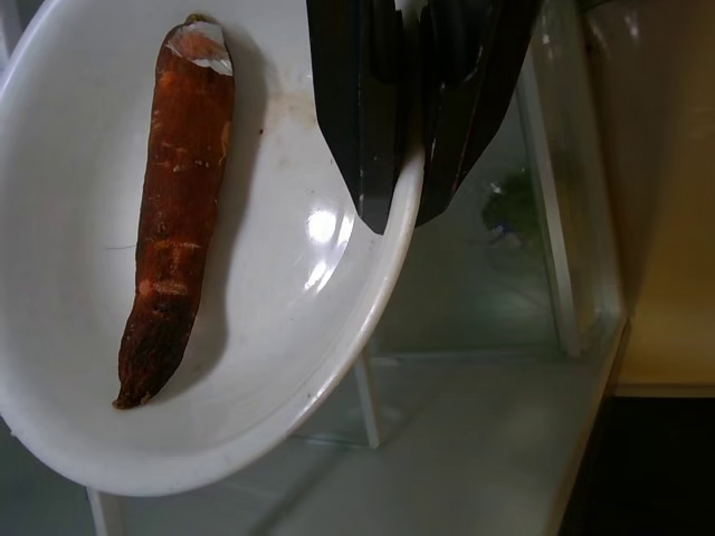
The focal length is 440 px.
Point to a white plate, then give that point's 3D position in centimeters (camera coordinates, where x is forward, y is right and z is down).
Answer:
(280, 370), at (12.1, -2.0, 2.6)

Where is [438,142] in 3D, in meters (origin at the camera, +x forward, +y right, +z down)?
(0.072, 0.013, -0.022)

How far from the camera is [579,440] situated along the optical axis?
0.29m

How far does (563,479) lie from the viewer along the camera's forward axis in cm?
24.8

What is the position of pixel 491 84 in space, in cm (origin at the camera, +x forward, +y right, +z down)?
(6.5, 2.0, -2.9)

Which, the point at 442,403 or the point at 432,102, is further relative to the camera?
the point at 442,403

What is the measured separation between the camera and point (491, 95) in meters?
0.07

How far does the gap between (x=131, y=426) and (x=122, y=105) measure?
11.7cm

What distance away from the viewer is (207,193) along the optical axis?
0.13 m

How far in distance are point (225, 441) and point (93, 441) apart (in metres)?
0.05

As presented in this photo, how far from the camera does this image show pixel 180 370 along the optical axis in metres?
0.14

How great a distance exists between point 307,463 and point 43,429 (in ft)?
0.74

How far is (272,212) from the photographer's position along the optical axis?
13.6 centimetres

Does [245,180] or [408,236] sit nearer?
[408,236]

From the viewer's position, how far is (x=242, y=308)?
137mm

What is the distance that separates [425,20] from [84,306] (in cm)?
15.2

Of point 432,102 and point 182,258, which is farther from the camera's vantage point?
point 182,258

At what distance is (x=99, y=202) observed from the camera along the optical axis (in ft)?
0.56
